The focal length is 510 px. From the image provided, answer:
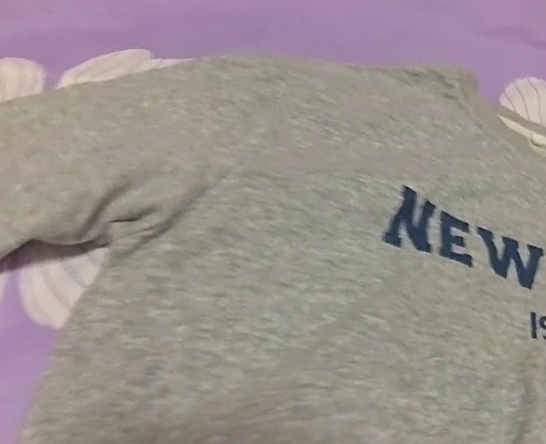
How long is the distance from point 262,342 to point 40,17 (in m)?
0.315

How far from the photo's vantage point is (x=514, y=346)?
0.207 m

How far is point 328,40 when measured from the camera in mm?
372

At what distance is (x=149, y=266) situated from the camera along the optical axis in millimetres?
199

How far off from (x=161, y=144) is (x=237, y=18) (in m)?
0.161

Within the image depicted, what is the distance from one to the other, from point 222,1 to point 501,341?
0.331 meters

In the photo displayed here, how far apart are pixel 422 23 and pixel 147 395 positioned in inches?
14.56

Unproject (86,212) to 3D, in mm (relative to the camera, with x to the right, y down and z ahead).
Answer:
(-78, -7, 203)

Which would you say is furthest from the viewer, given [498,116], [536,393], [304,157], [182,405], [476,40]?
[476,40]

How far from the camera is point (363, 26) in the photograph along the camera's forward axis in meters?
0.390

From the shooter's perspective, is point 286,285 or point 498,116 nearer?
point 286,285

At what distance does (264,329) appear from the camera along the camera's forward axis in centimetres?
19.5

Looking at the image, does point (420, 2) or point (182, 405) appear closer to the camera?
point (182, 405)

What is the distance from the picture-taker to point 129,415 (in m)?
0.161

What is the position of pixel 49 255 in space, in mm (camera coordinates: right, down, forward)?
(-100, 10, 210)

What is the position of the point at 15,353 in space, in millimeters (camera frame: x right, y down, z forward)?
(-103, 45, 176)

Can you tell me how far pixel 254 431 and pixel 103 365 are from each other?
6.2 cm

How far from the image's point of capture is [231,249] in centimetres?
21.5

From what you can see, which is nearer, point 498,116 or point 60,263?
point 60,263

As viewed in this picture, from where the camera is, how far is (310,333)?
196 millimetres

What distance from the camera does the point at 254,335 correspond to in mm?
193

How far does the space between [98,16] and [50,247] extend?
0.225m

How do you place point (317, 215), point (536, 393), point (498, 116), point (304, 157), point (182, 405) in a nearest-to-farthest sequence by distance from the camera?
point (182, 405), point (536, 393), point (317, 215), point (304, 157), point (498, 116)
